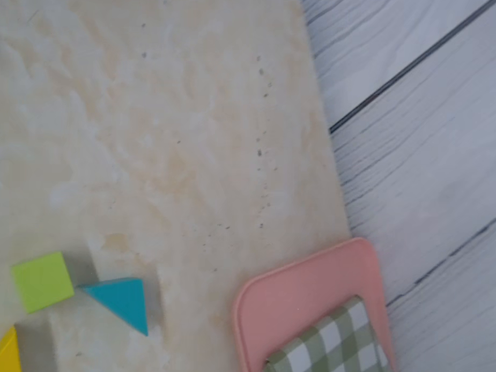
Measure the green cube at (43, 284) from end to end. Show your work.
Actual size ~ 2.8 cm
Edge pixels: (35, 259), (50, 304)
Apparent size = sqrt((50 - 35)**2 + (304 - 259)**2) = 47 px
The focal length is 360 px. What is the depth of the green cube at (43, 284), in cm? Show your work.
Distance from the camera = focal length * actual size / apparent size = 360 * 2.8 / 47 = 21.4 cm
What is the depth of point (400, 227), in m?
0.41
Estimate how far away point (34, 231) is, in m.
0.25
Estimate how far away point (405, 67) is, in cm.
37.3
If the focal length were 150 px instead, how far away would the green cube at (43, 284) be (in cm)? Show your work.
Distance from the camera = focal length * actual size / apparent size = 150 * 2.8 / 47 = 8.9 cm
